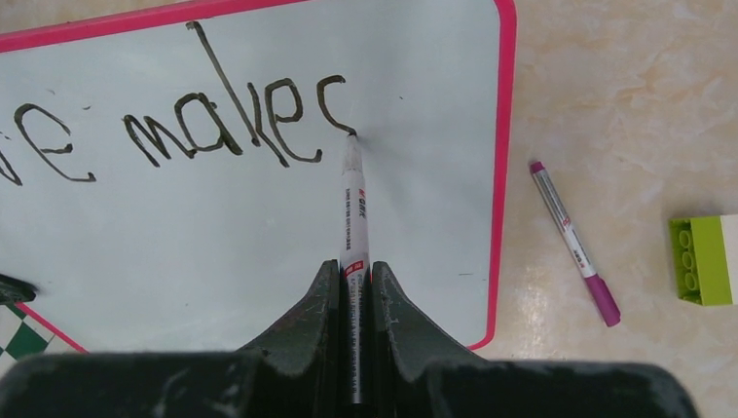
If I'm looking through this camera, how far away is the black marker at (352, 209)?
156 mm
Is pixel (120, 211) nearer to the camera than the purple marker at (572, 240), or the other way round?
Pixel (120, 211)
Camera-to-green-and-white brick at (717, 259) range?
292 mm
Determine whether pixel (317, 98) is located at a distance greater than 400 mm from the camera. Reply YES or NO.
NO
